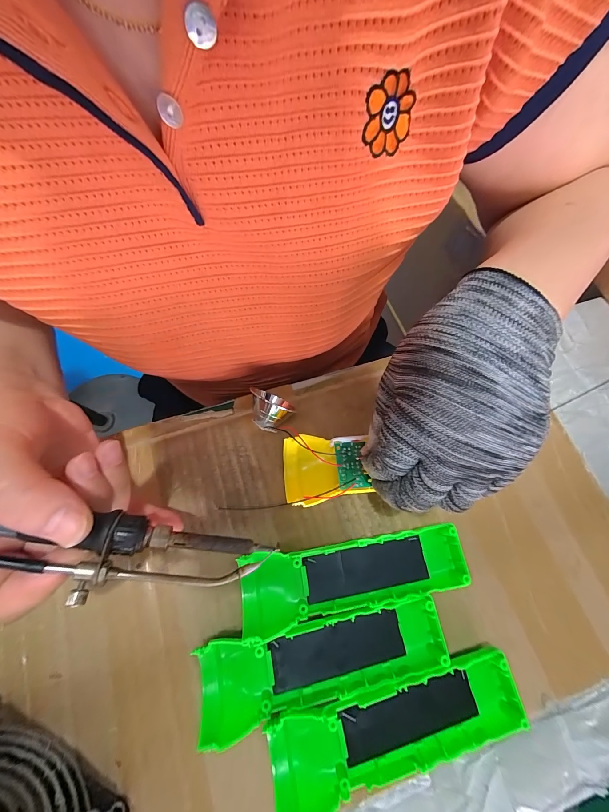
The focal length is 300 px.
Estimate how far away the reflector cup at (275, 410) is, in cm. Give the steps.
Edge pixels: (253, 410), (294, 410)
Real span ≈ 3.5 cm
Span in pixels = 294 − 253 = 41 px
Depth = focal length × real span / span in pixels = 300 × 3.5 / 41 = 25.6 cm
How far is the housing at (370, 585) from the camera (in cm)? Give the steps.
Edge pixels: (241, 603), (461, 546)
Real span ≈ 16.5 cm
Span in pixels = √((461 − 241)² + (603 − 546)²) = 227 px
Depth = focal length × real span / span in pixels = 300 × 16.5 / 227 = 21.8 cm
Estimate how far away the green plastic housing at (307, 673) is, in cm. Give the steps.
Edge pixels: (201, 701), (440, 621)
Real span ≈ 16.9 cm
Span in pixels = √((440 − 201)² + (701 − 621)²) = 252 px
Depth = focal length × real span / span in pixels = 300 × 16.9 / 252 = 20.1 cm
